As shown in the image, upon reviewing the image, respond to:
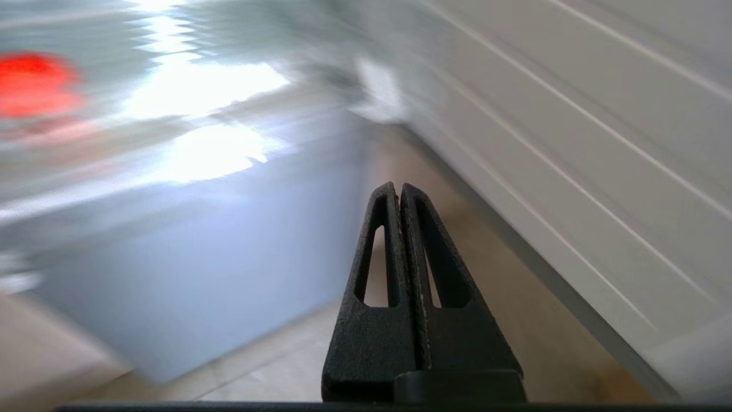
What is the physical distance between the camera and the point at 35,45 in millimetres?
411

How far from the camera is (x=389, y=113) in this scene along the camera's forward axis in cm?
49.2

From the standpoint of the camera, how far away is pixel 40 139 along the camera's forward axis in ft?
1.541

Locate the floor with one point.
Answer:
(297, 367)

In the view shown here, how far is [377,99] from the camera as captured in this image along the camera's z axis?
19.86 inches

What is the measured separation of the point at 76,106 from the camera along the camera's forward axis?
468 millimetres

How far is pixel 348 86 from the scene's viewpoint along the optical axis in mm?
571

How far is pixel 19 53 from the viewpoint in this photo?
385 millimetres
